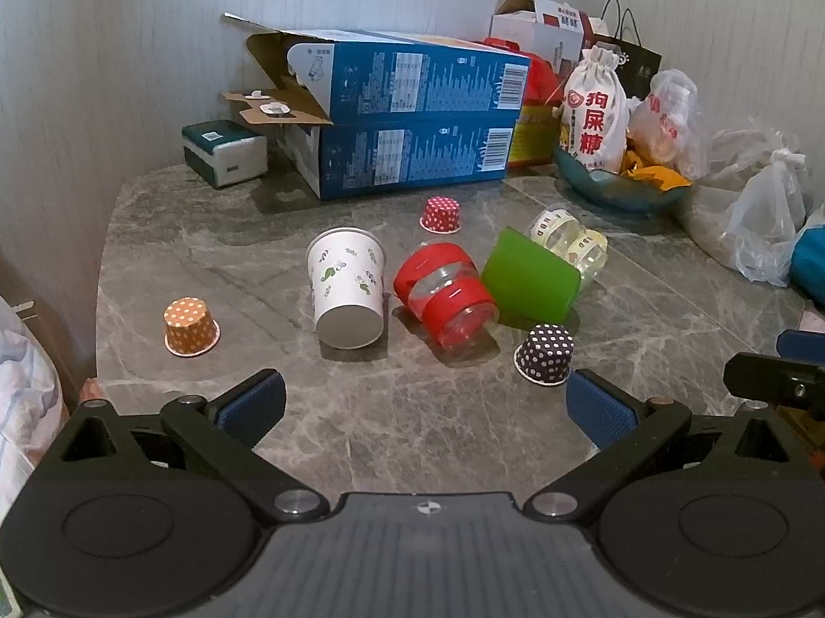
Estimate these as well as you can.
### If a finger tracing straight across the picture must touch the green cup @ <530, 282> before the white paper cup @ <345, 258>, does it start from the left or right? Return JSON.
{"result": "right"}

### If I want a cropped picture showing the white paper cup @ <345, 258> without the green cup @ <530, 282>, should I cut from the right or left side? Return JSON.
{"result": "right"}

